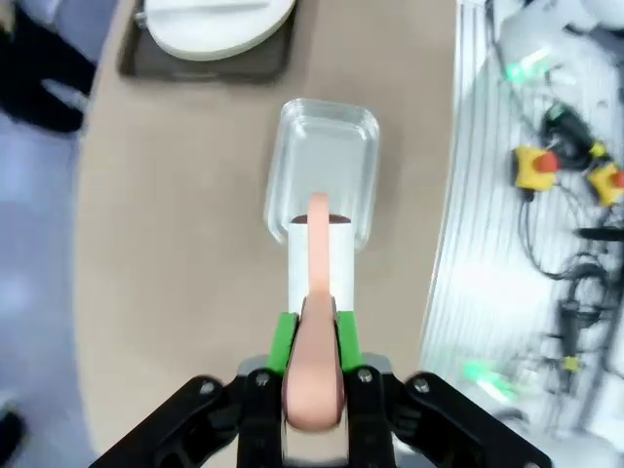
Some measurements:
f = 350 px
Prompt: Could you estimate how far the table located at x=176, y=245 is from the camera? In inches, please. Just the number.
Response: 20.2

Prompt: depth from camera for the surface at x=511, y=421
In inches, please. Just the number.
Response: 20.0

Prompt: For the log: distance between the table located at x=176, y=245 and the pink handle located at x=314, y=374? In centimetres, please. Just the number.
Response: 45.7

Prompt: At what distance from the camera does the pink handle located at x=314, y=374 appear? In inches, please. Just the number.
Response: 4.2

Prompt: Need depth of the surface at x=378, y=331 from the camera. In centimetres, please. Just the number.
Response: 51.5

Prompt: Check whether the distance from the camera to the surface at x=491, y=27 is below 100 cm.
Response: yep

